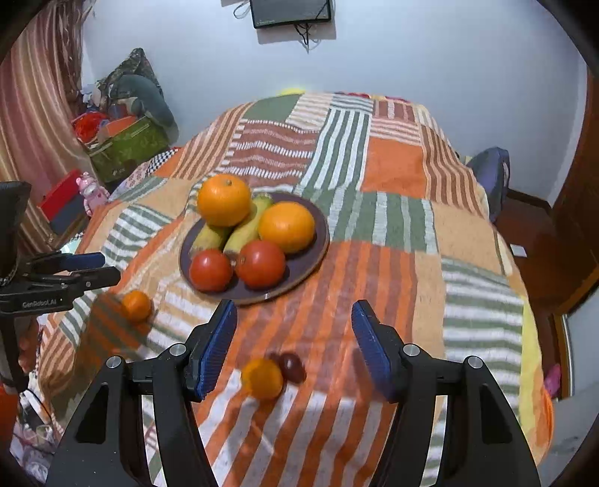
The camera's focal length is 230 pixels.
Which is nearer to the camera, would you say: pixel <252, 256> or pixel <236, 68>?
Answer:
I'd say pixel <252, 256>.
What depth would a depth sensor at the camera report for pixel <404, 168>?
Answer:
Around 36.3 centimetres.
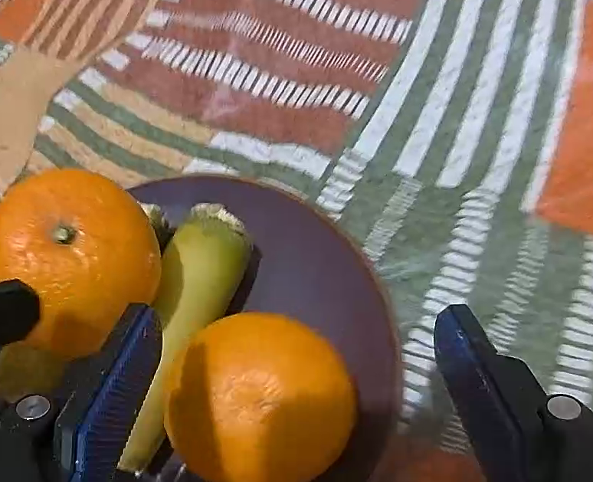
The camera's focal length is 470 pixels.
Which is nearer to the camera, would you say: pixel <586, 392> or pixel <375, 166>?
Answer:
I'd say pixel <586, 392>.
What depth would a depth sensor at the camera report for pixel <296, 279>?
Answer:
Around 20.0 centimetres.
